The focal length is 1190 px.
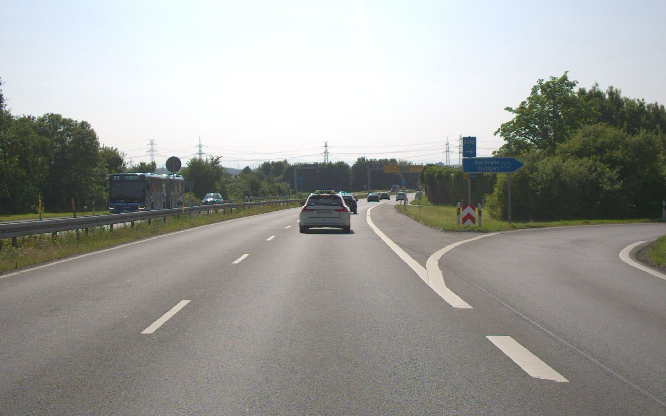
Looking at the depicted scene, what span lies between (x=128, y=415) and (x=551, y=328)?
649cm

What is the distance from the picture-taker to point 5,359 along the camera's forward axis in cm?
1064

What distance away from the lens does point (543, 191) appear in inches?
2521

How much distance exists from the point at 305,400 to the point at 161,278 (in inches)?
460

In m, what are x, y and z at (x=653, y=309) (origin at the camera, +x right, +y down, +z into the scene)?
(4.36, 1.42, 16.08)

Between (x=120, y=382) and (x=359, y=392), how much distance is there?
1.92m

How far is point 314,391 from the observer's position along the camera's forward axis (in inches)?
354

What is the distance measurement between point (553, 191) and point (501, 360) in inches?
2099

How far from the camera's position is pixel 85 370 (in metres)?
10.1

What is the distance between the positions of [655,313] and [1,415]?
32.1 ft

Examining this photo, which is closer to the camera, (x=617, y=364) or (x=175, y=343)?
(x=617, y=364)

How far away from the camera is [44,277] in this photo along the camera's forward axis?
20384mm

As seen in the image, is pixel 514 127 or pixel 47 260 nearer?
pixel 47 260

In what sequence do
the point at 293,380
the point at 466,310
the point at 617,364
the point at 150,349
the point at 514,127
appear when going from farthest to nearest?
1. the point at 514,127
2. the point at 466,310
3. the point at 150,349
4. the point at 617,364
5. the point at 293,380

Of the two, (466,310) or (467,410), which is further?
(466,310)

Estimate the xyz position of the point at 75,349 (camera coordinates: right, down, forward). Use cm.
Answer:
(-242, 137, 1130)

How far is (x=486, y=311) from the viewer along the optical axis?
49.9 feet

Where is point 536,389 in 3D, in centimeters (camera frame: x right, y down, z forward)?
(160, 144, 927)

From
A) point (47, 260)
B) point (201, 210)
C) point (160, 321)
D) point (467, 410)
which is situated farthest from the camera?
point (201, 210)

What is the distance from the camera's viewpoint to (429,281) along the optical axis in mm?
20036

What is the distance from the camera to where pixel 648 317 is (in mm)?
14856

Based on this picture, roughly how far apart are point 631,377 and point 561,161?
5530cm

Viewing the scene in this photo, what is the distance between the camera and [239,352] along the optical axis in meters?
11.0
